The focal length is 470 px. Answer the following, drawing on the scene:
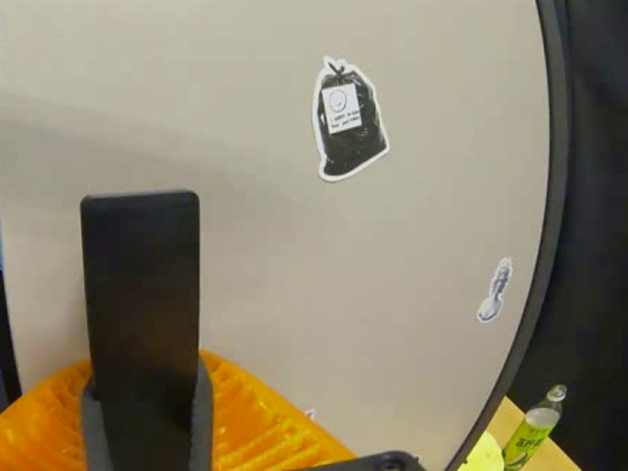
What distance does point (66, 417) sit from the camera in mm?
99

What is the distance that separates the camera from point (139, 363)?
11.3 cm

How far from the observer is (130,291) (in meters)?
0.108

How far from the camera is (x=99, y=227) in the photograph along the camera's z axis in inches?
3.94

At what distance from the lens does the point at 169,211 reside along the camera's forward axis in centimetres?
10.8

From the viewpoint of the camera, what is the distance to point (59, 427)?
0.309 ft
